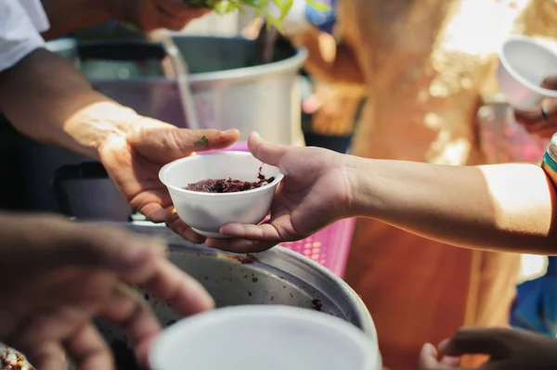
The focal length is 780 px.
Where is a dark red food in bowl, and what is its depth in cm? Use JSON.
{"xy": [228, 185], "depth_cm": 78.2}
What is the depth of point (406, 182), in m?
0.781
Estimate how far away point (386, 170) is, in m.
0.791
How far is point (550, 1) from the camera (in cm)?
108.2
